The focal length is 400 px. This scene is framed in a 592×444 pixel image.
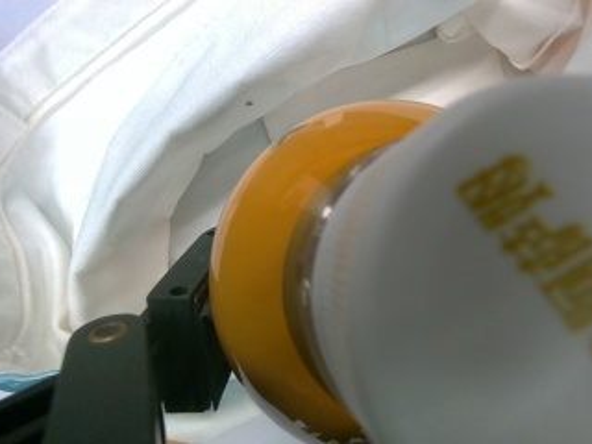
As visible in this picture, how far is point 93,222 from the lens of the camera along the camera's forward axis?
0.17 metres

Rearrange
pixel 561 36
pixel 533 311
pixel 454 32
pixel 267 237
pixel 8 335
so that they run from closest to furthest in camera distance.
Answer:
pixel 533 311, pixel 267 237, pixel 8 335, pixel 561 36, pixel 454 32

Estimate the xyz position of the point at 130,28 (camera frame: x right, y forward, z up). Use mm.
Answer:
(-82, 209, 97)

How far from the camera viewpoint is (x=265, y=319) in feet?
0.27

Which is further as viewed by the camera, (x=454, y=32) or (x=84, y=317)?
(x=454, y=32)

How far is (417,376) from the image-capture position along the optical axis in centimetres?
4.6

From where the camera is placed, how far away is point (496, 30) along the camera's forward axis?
203mm

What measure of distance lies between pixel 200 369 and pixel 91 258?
0.352 feet

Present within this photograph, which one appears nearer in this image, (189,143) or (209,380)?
(209,380)

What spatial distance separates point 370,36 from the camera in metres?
0.18

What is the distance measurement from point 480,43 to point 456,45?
1.5 cm

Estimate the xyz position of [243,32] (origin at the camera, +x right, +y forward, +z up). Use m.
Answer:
(-0.021, 0.164, 0.077)

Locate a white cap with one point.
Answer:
(533,269)

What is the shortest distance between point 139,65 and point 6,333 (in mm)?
138

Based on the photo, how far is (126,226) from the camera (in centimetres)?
19.0

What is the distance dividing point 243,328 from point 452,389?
0.05 meters

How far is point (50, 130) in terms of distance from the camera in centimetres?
21.7

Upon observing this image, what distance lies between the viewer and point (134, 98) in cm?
21.8
